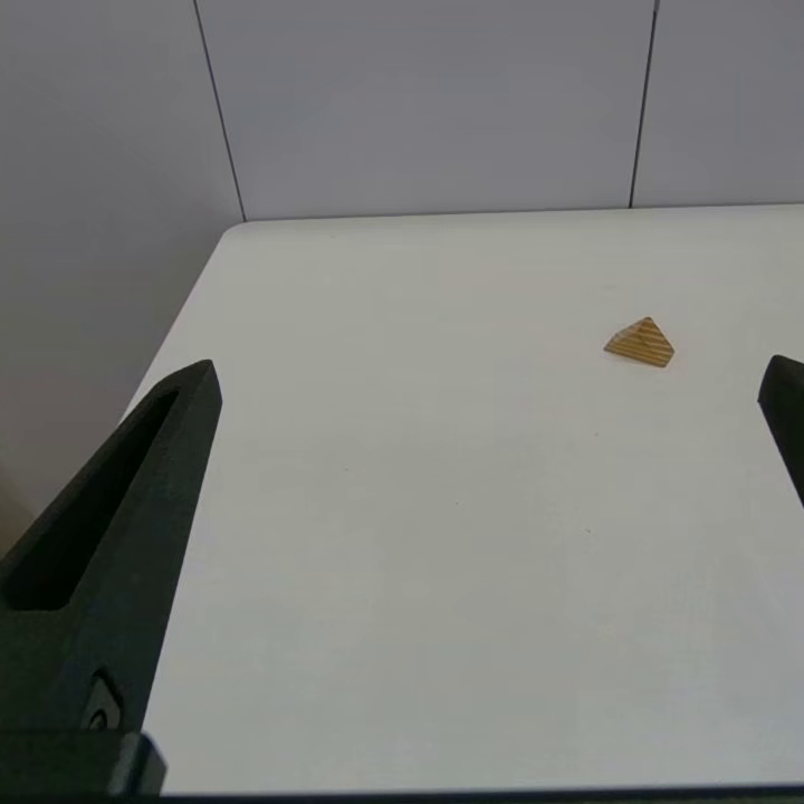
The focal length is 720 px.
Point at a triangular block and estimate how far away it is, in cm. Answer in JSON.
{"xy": [639, 342], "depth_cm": 54.7}
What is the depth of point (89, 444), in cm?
93.0
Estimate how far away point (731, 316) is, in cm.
57.5
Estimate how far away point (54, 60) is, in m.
0.629
